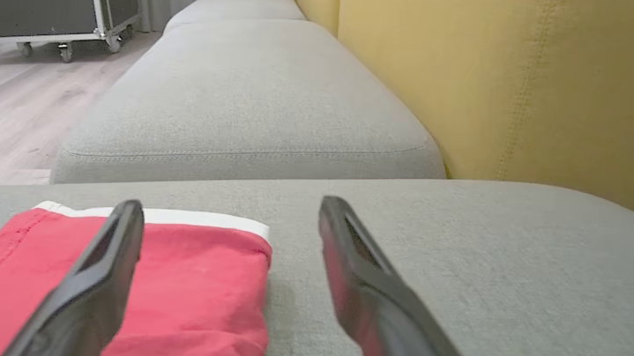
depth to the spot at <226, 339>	183 millimetres
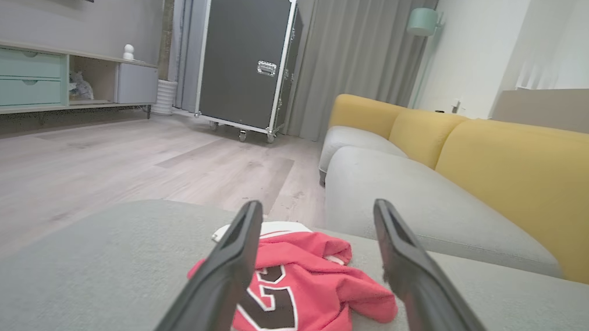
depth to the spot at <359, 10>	3429 millimetres
